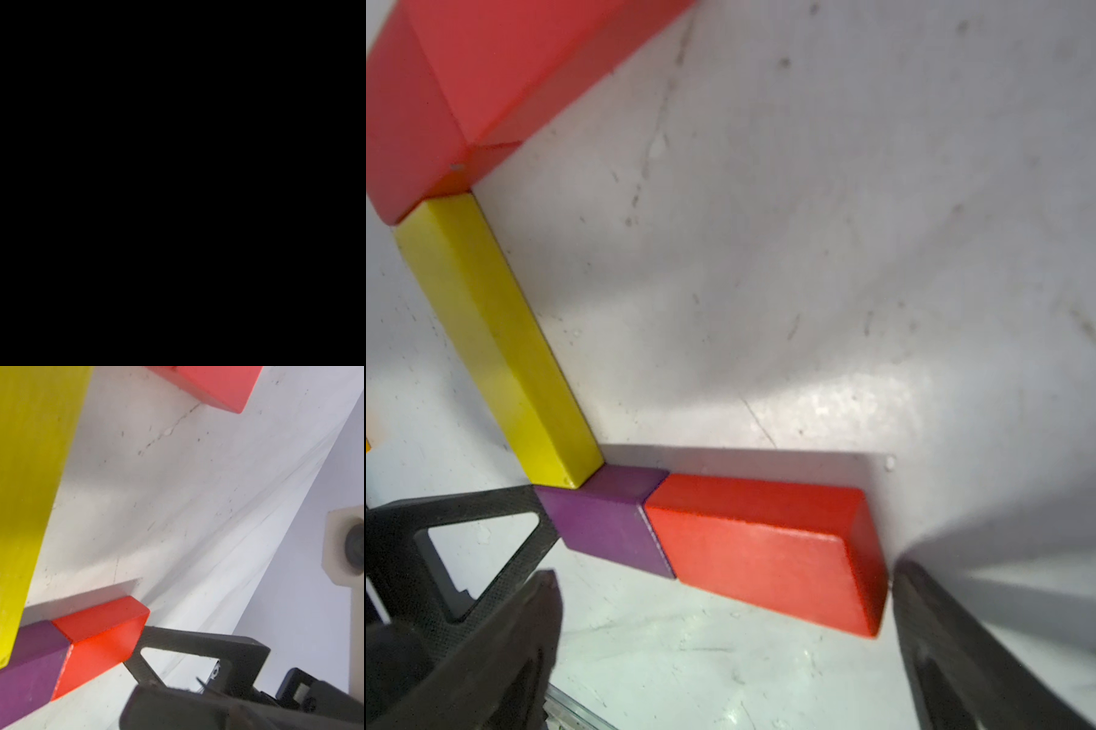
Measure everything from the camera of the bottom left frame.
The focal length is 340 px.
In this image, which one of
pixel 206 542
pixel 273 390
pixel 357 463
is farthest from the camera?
pixel 357 463

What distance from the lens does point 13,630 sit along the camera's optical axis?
0.092 meters

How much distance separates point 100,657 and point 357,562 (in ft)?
0.383

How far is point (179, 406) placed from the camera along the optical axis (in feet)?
0.454

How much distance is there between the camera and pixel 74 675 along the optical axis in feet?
0.453

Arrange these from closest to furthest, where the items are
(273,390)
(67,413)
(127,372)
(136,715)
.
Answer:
(67,413)
(127,372)
(136,715)
(273,390)

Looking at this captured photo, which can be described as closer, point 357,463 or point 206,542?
point 206,542

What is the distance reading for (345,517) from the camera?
0.609 feet

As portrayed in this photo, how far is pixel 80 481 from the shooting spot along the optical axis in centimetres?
10.7

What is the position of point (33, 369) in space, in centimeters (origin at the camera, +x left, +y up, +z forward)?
(2.8, 3.3, 6.1)

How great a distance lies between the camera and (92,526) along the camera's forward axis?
0.407ft

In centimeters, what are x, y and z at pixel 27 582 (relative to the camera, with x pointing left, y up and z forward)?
(4.1, -0.9, 8.7)

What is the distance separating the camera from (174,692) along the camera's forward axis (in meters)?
0.129

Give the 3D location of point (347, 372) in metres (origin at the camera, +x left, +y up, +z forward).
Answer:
(-0.126, 0.136, 0.339)

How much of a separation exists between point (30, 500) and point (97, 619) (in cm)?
8.2

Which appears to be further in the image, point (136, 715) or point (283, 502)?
point (283, 502)

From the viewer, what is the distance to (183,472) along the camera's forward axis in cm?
16.7

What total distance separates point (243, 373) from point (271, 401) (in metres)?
0.090

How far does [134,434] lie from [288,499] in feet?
0.991

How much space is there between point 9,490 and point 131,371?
5.7 centimetres

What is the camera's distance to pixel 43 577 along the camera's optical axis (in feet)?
0.370

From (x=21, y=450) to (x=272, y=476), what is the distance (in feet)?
0.836

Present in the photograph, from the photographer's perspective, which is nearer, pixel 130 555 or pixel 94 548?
pixel 94 548
